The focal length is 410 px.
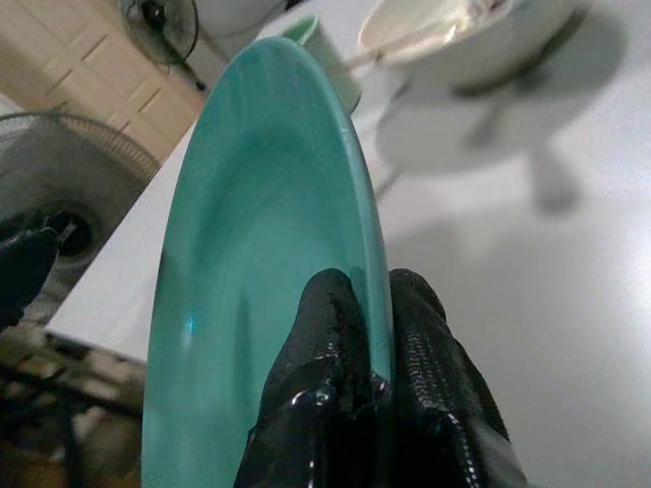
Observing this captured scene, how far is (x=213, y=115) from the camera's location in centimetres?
17.5

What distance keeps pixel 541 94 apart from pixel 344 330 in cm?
24.9

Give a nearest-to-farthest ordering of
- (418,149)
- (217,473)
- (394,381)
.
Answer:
(394,381) → (217,473) → (418,149)

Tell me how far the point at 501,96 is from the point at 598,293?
15.6 cm

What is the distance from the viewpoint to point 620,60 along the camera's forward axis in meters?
0.23

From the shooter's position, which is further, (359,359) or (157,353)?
(157,353)

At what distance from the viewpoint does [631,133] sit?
20.5 centimetres

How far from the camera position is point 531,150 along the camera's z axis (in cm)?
23.4

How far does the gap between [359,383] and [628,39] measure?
280 millimetres

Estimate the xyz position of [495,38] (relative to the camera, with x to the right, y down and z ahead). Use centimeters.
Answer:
(9.7, -11.4, 23.2)

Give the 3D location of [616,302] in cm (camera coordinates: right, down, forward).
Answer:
(11.7, 2.5, 16.4)

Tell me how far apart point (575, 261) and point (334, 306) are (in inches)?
6.17

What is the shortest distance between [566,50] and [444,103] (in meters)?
0.08

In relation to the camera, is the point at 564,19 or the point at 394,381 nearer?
the point at 394,381

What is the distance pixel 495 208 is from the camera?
0.743ft

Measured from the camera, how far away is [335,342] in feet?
0.21

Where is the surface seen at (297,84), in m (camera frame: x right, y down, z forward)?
(-0.008, -0.045, 0.118)

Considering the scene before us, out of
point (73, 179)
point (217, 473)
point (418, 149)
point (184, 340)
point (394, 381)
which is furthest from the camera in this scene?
point (73, 179)

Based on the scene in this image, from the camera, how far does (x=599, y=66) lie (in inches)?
9.42

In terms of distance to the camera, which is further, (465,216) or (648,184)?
(465,216)

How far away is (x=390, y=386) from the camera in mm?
64

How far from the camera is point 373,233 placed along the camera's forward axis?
0.07 meters

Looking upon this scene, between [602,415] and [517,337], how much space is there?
42mm
